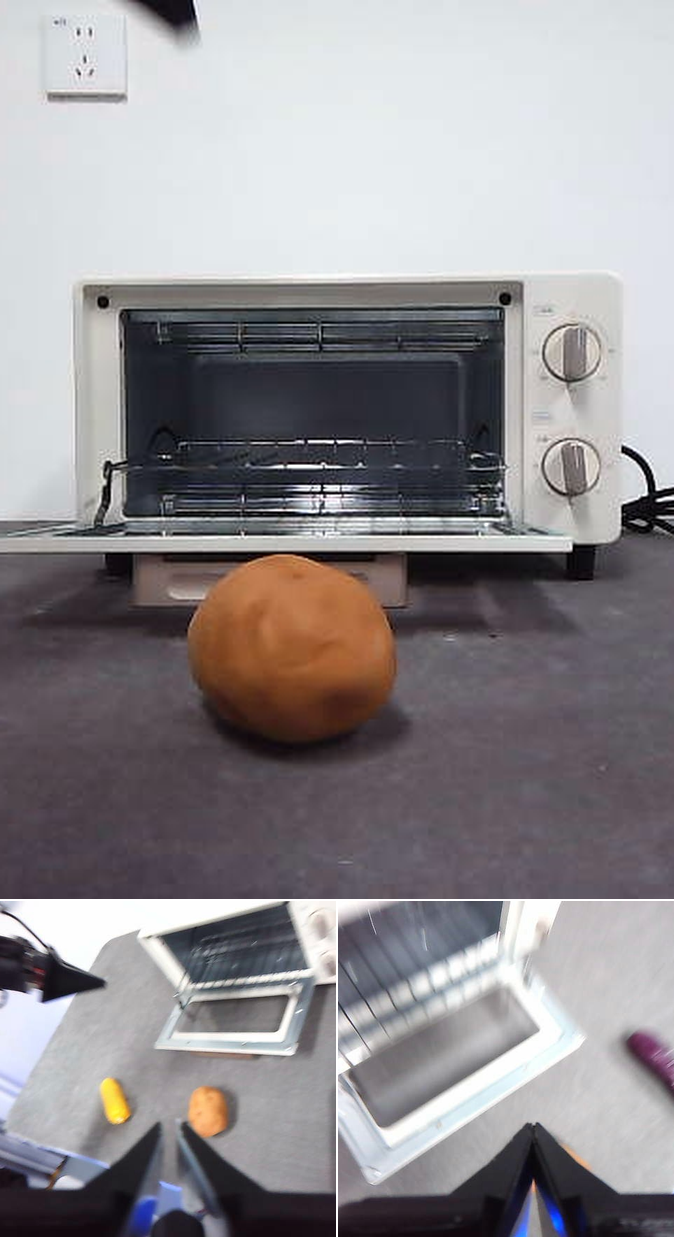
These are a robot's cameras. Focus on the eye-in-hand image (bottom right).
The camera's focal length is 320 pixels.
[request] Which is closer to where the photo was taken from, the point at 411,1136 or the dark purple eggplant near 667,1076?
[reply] point at 411,1136
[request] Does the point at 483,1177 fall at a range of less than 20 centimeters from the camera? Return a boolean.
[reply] True
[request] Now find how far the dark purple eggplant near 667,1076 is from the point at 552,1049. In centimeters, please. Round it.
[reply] 18
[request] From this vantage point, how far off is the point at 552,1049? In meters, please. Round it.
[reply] 0.40
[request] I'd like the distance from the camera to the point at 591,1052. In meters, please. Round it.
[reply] 0.46
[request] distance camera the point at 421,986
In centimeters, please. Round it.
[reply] 40
